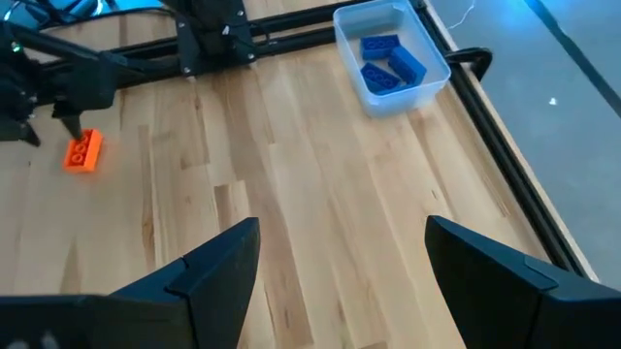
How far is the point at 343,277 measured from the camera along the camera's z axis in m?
0.40

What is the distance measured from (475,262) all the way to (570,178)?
170.8 centimetres

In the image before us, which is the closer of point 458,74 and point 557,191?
point 458,74

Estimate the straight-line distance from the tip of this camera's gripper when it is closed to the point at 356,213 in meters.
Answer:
0.33

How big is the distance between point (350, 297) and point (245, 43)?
42.9 cm

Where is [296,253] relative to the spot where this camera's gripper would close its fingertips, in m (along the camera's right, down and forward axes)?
(-0.037, 0.085, 0.306)

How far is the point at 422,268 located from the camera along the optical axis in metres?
0.41

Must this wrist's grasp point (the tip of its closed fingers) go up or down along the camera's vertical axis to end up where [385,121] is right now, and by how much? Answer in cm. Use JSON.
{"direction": "up", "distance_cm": 10.4}

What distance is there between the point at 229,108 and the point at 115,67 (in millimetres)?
185

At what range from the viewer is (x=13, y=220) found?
1.432 feet

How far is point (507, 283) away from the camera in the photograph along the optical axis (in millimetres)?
67

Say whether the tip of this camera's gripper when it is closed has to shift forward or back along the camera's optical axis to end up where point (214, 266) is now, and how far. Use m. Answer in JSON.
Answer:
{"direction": "back", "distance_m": 0.039}

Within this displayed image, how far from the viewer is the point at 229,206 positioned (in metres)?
0.44

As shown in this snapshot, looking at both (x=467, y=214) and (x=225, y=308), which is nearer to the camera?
(x=225, y=308)

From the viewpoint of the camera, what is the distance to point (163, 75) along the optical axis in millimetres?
534

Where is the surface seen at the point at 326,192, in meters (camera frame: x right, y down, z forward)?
(0.014, 0.025, 0.451)

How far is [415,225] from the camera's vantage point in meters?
0.43

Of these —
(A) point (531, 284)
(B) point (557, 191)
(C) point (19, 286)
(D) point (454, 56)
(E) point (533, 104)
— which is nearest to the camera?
(A) point (531, 284)

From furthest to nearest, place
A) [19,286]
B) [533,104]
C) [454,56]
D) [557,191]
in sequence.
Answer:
1. [533,104]
2. [557,191]
3. [454,56]
4. [19,286]

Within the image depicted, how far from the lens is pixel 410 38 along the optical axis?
1.735 feet

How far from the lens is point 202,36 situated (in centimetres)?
49.2

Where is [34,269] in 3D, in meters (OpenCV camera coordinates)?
(-0.369, 0.124, 0.407)

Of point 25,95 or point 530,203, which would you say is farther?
point 530,203

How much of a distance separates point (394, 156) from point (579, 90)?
1.72m

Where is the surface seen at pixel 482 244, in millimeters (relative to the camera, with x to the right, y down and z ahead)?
(43, 18, 81)

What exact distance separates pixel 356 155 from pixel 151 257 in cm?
31.7

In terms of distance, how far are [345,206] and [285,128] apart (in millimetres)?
158
